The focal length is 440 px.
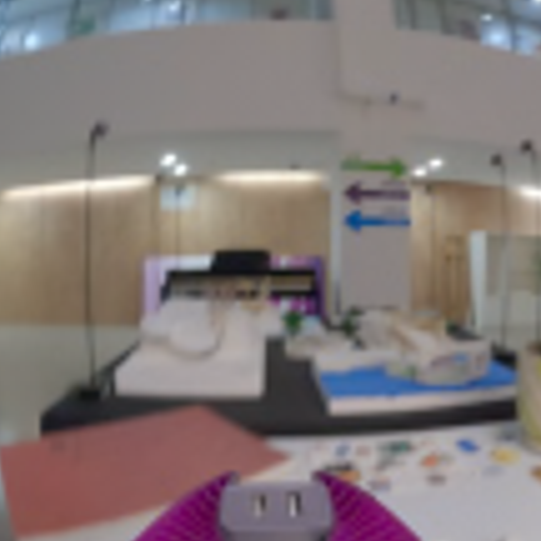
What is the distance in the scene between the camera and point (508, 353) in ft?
3.679

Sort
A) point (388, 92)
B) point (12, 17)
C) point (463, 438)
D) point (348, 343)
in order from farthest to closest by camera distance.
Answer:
point (12, 17) > point (388, 92) > point (348, 343) > point (463, 438)

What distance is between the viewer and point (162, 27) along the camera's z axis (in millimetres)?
3406

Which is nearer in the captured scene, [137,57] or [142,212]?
[137,57]

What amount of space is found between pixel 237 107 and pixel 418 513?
3548 millimetres

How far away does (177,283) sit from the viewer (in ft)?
12.647

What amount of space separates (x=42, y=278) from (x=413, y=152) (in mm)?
4826

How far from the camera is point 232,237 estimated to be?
215.44 inches

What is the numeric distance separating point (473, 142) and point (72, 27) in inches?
168.56

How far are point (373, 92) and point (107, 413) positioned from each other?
335.8cm

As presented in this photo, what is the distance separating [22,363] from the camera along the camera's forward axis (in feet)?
12.031

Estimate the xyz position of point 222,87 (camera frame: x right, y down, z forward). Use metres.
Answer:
(-0.407, -1.567, 3.498)

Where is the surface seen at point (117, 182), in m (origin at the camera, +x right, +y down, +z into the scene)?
(-1.962, -1.156, 5.342)

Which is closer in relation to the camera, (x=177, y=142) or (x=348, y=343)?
(x=348, y=343)

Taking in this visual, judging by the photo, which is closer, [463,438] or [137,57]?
[463,438]

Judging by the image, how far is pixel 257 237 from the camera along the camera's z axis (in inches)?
215.96

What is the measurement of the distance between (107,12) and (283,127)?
97.91 inches

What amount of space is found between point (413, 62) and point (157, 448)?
387.6 centimetres

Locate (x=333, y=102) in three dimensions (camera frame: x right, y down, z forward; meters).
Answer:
(0.524, -1.444, 3.531)

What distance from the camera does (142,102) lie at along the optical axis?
137.79 inches

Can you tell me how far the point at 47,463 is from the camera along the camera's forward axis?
0.506 metres

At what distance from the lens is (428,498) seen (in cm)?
45.2

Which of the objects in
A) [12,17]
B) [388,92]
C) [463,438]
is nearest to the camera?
[463,438]
